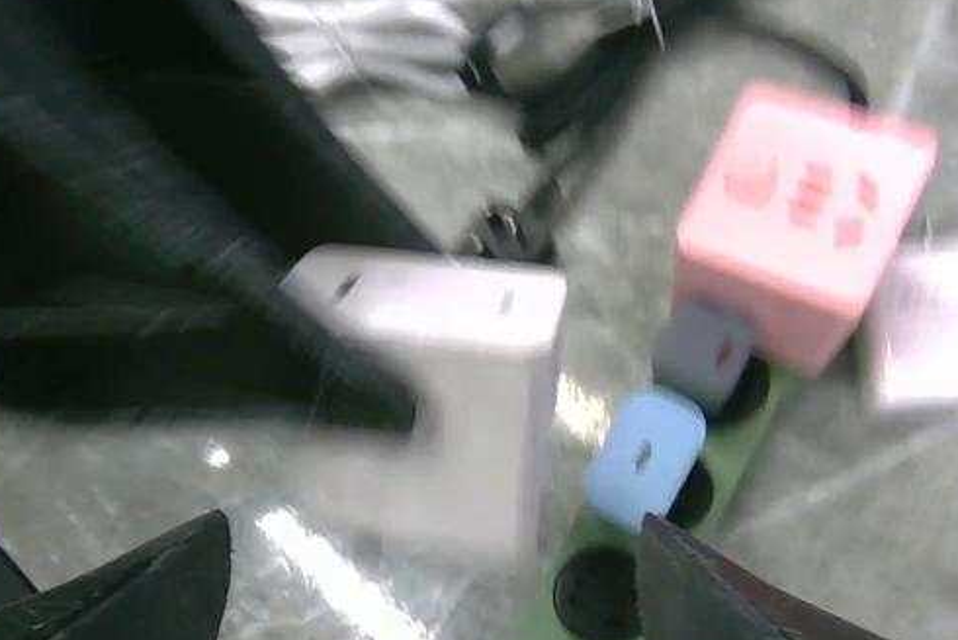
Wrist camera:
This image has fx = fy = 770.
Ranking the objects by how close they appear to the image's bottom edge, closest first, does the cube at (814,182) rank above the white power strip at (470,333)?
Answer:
no
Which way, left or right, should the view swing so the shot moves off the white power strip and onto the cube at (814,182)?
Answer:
right
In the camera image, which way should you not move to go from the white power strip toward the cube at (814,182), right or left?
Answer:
left
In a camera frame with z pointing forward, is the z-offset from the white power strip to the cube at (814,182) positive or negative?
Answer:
positive
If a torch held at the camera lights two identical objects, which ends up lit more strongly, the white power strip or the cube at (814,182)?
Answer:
the white power strip
